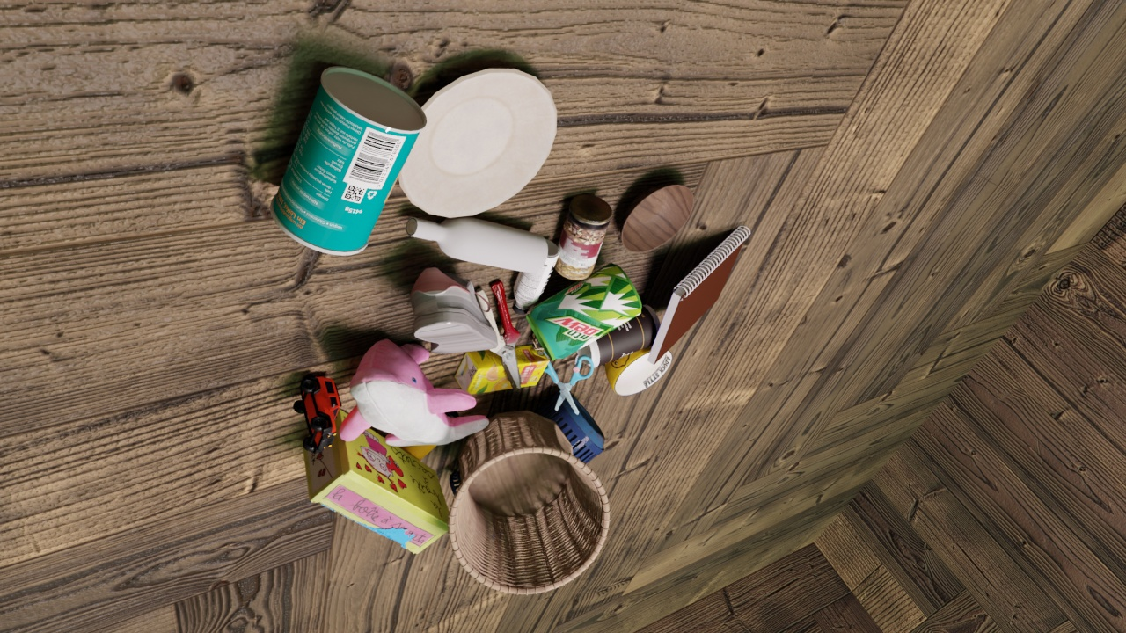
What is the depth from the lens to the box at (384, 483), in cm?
115.1
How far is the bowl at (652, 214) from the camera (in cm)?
112.7
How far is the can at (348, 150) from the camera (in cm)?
76.2
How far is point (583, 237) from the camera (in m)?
1.039
